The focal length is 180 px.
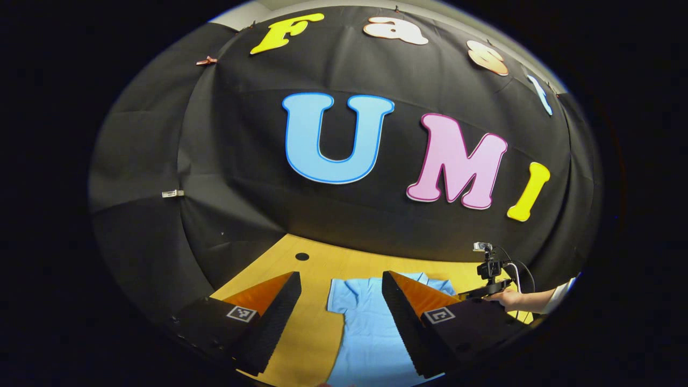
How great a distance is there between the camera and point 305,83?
15.86 inches

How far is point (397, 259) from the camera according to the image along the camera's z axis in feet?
2.212

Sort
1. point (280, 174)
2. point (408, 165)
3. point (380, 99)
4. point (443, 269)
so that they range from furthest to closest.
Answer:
point (443, 269)
point (280, 174)
point (408, 165)
point (380, 99)

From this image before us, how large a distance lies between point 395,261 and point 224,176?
0.815 m

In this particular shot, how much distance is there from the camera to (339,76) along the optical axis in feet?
1.269

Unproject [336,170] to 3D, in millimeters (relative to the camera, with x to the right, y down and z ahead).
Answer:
(-34, -90, 506)

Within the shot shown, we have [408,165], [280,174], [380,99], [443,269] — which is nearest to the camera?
[380,99]

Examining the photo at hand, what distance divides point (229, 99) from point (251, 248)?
2.385ft

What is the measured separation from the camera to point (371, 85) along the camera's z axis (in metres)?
0.391

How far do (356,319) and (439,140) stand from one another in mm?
601

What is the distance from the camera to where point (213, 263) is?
55.7cm

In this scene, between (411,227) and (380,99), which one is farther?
(411,227)

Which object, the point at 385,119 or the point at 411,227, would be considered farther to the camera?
the point at 411,227

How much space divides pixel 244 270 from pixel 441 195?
2.299 feet

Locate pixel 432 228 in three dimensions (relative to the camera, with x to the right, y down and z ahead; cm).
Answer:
(30.0, 12.5, 55.8)

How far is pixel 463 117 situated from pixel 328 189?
50.3cm

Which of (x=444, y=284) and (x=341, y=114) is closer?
(x=341, y=114)

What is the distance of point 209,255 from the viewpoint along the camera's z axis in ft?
1.812

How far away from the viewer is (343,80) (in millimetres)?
391

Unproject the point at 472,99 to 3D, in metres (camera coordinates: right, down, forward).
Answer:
(0.396, -0.355, 0.351)

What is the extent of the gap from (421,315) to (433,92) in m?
0.563

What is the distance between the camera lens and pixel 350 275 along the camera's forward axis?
54.7 centimetres

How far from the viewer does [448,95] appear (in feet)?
1.205
